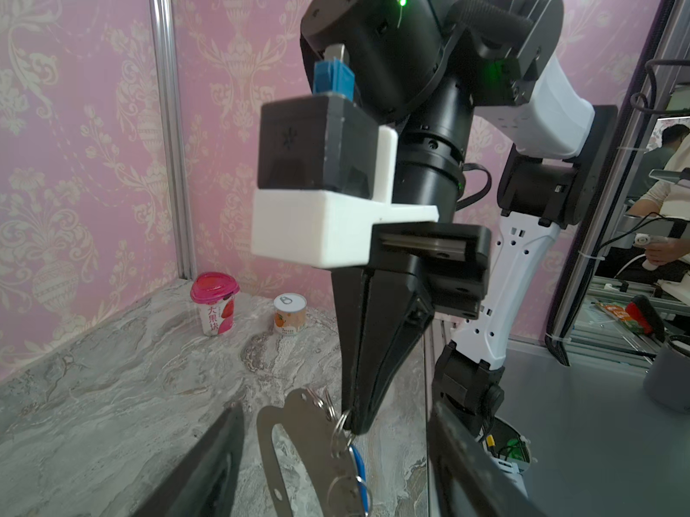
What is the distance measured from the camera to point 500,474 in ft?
0.22

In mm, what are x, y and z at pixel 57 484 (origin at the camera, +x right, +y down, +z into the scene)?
(-364, 267, 358)

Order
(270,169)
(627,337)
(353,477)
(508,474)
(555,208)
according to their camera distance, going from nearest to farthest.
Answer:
(270,169) < (353,477) < (555,208) < (508,474) < (627,337)

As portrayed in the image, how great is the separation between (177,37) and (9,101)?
1.256 feet

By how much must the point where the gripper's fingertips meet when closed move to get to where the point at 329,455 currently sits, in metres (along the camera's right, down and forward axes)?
(-0.004, 0.043, 0.052)

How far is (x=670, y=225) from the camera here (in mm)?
574

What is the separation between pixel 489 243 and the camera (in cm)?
13.5

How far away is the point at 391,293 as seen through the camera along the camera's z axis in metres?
0.14

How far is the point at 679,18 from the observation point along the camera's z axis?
1.538 ft

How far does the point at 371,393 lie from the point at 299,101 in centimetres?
12.3

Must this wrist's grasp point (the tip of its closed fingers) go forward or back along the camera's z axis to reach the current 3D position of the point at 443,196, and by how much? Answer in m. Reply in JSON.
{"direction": "forward", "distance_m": 0.073}

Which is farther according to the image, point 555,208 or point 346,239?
point 555,208

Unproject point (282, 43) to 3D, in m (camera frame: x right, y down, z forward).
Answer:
(-0.143, -0.454, 0.642)

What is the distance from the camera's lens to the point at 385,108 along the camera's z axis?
0.16 meters

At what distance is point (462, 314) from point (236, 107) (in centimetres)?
74.3

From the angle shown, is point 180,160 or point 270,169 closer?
point 270,169

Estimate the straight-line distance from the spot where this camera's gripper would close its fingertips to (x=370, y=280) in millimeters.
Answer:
66

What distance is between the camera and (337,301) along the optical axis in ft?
0.51

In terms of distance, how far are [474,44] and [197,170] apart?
801 mm

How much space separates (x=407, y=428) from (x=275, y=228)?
493mm

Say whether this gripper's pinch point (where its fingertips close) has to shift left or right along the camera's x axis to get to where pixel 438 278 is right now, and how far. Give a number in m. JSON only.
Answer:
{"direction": "right", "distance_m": 0.053}

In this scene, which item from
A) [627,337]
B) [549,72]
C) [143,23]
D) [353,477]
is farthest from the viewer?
[627,337]

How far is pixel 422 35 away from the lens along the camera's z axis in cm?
14.1

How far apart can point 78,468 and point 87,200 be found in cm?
47.3

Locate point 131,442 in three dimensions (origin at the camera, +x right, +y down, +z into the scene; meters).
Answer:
(-0.311, 0.250, 0.415)

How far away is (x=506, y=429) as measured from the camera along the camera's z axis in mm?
492

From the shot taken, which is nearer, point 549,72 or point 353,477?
point 353,477
